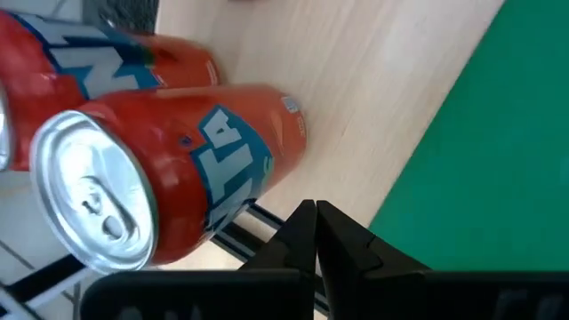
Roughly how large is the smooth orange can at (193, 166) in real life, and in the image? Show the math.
Real size ≈ 12.7 cm
Opposite edges: (40, 199), (306, 143)
Apparent size = √((306 − 40)² + (199 − 143)²) = 272 px
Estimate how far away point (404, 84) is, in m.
0.156
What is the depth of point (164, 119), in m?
0.093
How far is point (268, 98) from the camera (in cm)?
15.4
